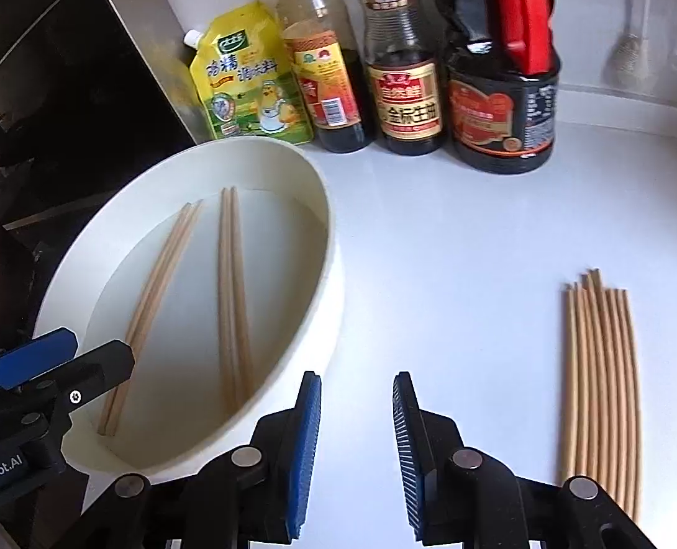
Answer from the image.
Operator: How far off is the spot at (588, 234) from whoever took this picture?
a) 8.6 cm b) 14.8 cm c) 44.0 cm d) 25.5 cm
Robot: d
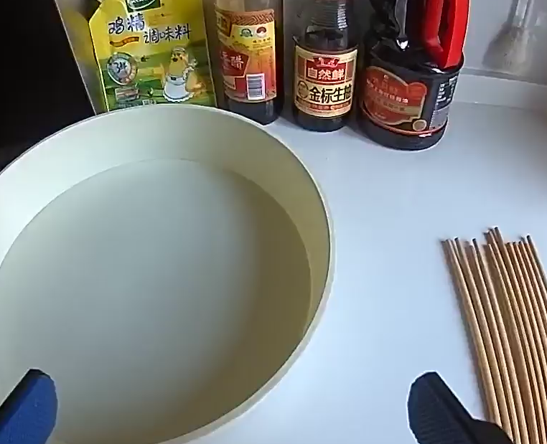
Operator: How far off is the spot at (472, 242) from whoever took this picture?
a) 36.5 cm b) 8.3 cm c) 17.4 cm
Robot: a
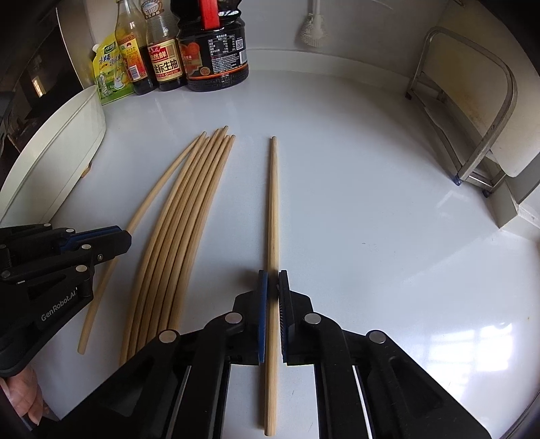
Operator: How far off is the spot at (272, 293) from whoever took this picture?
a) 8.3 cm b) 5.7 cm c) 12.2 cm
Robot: c
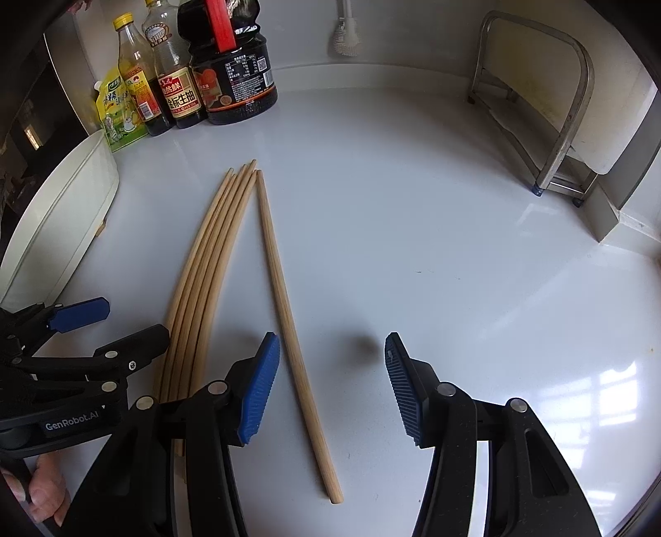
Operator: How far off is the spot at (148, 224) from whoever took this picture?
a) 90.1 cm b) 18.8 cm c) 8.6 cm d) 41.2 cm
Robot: b
